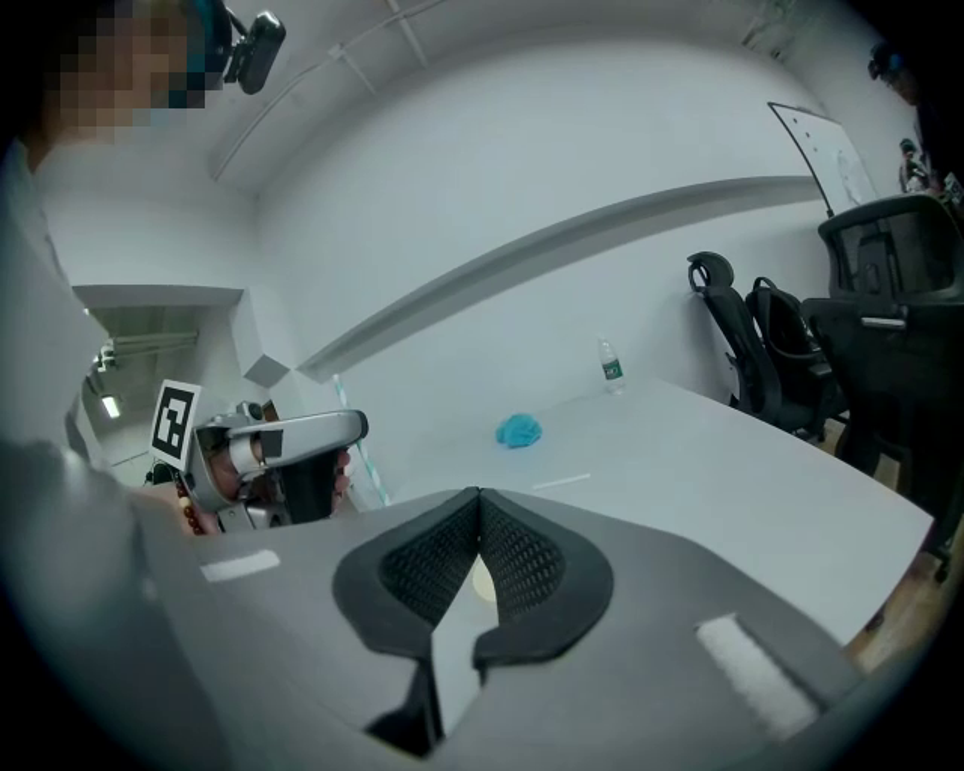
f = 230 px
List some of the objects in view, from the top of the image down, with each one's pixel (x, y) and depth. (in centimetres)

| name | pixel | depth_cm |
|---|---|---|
| clear plastic water bottle | [610, 363] | 76.5 |
| blue crumpled cloth | [517, 429] | 74.0 |

